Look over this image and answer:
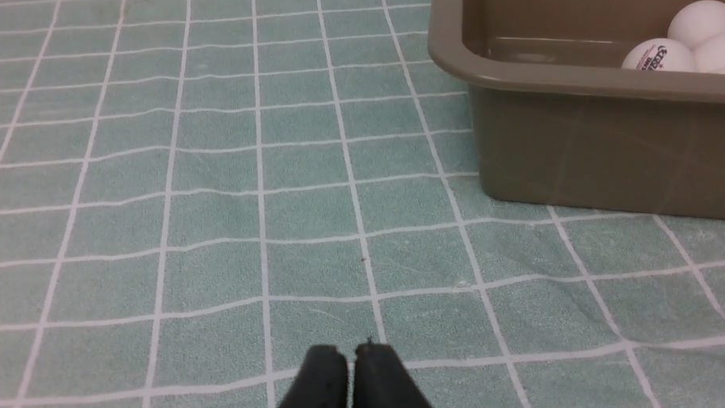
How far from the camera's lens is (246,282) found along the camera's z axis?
31.4cm

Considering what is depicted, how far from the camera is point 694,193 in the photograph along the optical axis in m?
0.33

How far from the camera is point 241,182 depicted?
36.8cm

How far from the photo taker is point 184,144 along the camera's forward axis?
0.39 meters

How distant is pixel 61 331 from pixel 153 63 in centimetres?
22.2

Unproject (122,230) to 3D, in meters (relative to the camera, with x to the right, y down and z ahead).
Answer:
(-0.116, 0.013, 0.339)

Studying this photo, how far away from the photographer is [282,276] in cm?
31.7

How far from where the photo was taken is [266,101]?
427 millimetres

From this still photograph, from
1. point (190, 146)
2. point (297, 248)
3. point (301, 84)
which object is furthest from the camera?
point (301, 84)

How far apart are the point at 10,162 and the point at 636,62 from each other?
0.34 meters

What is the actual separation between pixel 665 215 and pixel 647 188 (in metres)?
0.03

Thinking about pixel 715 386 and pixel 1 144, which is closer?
pixel 715 386

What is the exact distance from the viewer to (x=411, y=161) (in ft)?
1.25

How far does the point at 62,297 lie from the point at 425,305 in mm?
158

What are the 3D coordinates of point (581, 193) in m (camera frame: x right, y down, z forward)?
(0.103, -0.005, 0.340)

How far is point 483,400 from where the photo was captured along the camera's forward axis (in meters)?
0.27

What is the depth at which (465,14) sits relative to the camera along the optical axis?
336 mm

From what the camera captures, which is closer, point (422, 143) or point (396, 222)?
point (396, 222)

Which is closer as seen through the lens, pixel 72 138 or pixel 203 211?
pixel 203 211

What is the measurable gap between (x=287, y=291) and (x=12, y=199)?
15.9cm

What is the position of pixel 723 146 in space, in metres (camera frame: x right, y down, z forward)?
(0.149, -0.024, 0.302)

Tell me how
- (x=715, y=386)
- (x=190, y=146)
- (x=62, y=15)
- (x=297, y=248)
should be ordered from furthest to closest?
(x=62, y=15) > (x=190, y=146) > (x=297, y=248) > (x=715, y=386)

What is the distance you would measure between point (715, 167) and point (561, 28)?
18.4 centimetres
